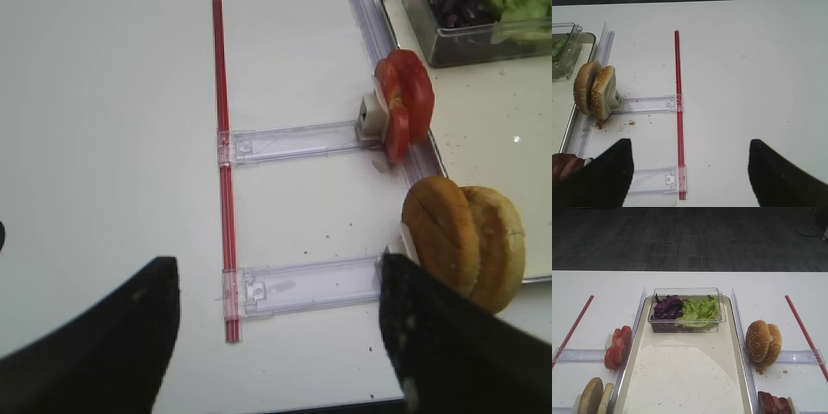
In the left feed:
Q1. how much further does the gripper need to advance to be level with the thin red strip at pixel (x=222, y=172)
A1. 10.4in in the pointing direction.

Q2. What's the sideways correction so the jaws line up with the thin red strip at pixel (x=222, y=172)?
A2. About 1.9in left.

